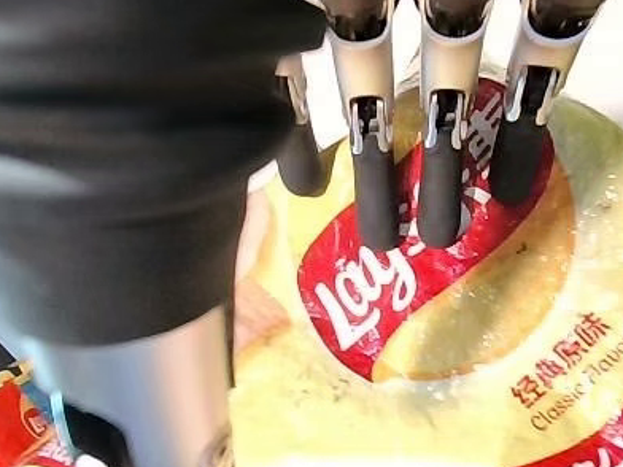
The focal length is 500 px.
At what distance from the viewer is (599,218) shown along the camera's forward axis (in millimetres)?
125

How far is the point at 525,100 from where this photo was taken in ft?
0.399

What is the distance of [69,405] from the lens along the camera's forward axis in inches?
2.75

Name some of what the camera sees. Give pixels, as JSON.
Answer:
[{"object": "big yellow chips bag", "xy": [564, 393]}]

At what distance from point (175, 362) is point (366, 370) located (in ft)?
0.251

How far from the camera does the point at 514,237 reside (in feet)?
0.434

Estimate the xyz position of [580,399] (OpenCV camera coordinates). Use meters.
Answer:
(0.062, 0.038, 0.108)

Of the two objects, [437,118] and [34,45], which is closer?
[34,45]

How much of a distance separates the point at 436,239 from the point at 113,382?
93 millimetres

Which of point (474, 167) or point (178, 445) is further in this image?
point (474, 167)

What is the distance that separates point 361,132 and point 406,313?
5.1cm

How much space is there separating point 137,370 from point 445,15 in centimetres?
9.0

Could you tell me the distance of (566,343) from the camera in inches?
4.51

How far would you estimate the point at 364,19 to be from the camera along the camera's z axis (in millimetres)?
111

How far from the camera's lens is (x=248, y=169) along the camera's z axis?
2.34 inches

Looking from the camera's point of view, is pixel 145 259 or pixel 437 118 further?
pixel 437 118

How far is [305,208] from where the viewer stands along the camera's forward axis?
155 mm

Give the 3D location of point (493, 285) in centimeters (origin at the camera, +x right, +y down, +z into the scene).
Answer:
(4.9, 1.4, 13.0)
